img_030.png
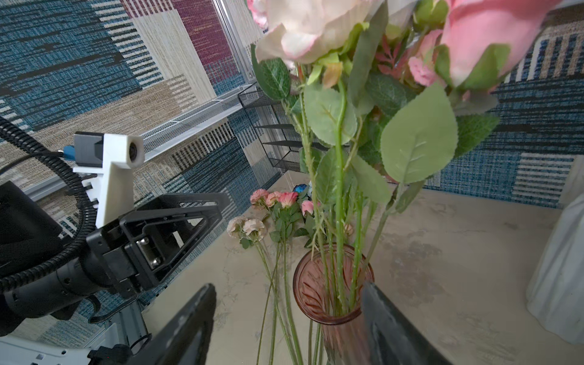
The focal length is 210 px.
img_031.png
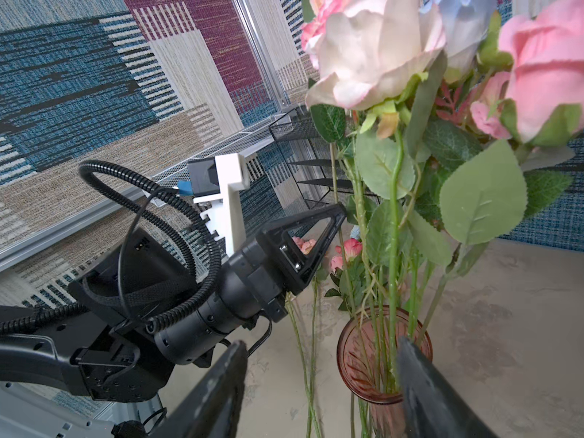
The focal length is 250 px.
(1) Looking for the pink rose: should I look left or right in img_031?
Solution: Right
